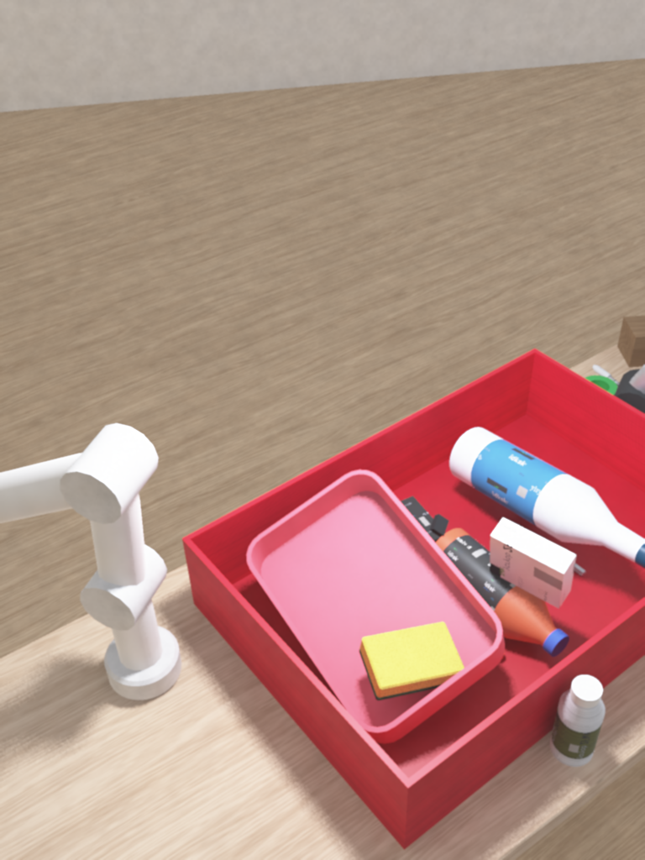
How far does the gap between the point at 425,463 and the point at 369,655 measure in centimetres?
39.3

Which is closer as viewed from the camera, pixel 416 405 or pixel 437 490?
pixel 437 490

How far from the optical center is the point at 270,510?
117.9 centimetres

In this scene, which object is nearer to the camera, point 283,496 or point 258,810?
point 258,810

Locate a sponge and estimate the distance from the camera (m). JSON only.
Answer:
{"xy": [410, 660], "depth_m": 1.019}

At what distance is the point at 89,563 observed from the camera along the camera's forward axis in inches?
84.40

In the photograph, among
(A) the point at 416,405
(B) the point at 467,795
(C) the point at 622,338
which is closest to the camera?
(B) the point at 467,795

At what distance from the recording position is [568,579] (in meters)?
1.054

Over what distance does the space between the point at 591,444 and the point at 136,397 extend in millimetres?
1538

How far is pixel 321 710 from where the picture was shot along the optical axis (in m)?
0.971

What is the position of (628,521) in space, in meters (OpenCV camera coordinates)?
(0.412, 0.123, 1.275)

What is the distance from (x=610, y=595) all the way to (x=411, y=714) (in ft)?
1.100

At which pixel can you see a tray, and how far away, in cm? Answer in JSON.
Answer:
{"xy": [370, 588], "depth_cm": 112.6}

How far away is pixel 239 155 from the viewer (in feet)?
12.394

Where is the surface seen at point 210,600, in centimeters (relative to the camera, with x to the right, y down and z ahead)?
(-13.3, 20.3, 112.7)

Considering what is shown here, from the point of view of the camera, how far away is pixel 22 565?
214.5cm

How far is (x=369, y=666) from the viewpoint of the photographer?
40.13 inches

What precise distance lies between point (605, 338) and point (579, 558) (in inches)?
65.54

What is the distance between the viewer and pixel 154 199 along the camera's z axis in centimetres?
350.8
